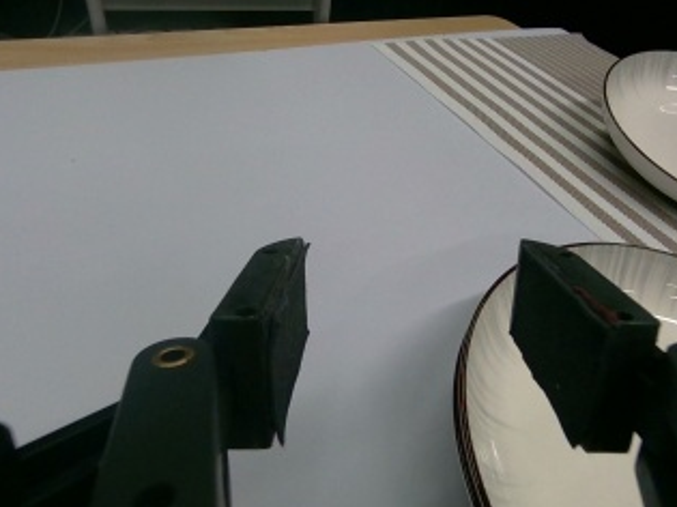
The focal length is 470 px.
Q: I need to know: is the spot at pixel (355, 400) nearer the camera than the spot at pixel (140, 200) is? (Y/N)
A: Y
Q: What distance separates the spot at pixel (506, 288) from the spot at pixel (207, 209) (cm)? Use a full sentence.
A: The straight-line distance between the spot at pixel (506, 288) and the spot at pixel (207, 209) is 15.6 centimetres.
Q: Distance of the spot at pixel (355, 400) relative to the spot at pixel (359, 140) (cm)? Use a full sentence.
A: Measured point to point, the spot at pixel (359, 140) and the spot at pixel (355, 400) are 18.9 centimetres apart.
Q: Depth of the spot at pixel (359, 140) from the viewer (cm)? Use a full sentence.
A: Looking through the camera, the spot at pixel (359, 140) is about 31.5 centimetres away.
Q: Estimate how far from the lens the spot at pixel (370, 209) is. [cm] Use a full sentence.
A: The estimated depth of the spot at pixel (370, 209) from the camera is 26.5 centimetres.
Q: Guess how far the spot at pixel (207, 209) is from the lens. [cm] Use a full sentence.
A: Looking through the camera, the spot at pixel (207, 209) is about 24.8 centimetres away.
